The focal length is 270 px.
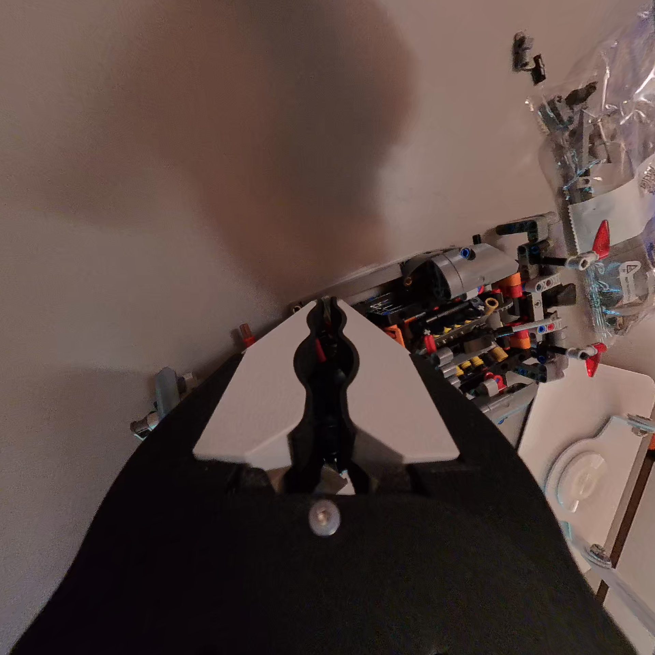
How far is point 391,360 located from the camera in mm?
92

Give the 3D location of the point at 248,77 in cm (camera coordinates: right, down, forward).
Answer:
(-4.2, -13.4, 14.7)

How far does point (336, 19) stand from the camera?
154mm

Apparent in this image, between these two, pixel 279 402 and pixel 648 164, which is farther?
pixel 648 164

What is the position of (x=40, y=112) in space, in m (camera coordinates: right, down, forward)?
(-0.132, -0.099, 0.126)

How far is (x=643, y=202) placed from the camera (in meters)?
0.204

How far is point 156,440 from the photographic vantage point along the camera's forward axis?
6.6cm

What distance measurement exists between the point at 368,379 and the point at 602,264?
0.258 m

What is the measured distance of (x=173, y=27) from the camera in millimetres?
135

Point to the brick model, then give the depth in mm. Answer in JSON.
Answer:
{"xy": [496, 329], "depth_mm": 182}

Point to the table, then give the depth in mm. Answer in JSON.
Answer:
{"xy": [141, 177], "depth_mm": 141}

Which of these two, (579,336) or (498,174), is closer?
(498,174)

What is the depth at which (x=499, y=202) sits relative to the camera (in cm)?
20.3

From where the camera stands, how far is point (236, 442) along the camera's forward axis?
0.217 feet

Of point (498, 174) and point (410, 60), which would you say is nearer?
point (410, 60)

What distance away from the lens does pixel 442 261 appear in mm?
145

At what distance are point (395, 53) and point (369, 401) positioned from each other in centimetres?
20.8

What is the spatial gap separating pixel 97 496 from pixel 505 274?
26.3 centimetres

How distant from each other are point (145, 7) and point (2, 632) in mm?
339
